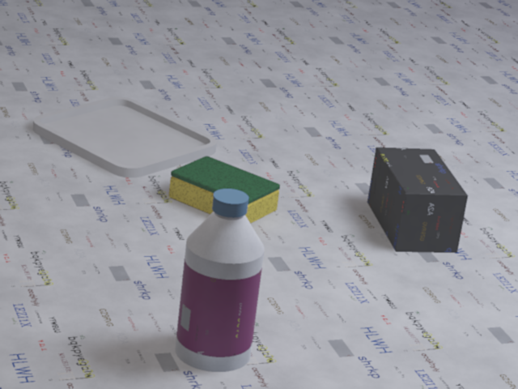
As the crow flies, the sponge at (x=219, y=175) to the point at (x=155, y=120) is 0.23 metres.
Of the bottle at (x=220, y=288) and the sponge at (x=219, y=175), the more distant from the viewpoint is the sponge.
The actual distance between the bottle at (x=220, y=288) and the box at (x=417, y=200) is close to 0.34 metres.
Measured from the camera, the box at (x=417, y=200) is 1.54 metres away.
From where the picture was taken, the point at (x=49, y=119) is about 1.76 metres away.
